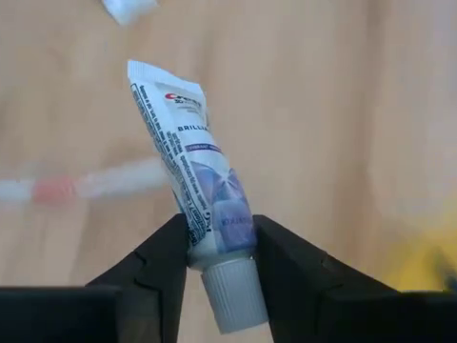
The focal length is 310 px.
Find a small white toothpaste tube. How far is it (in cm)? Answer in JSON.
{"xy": [168, 96], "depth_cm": 11.5}
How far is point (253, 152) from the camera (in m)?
0.225
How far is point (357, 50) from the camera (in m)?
0.247
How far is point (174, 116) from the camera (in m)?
0.110
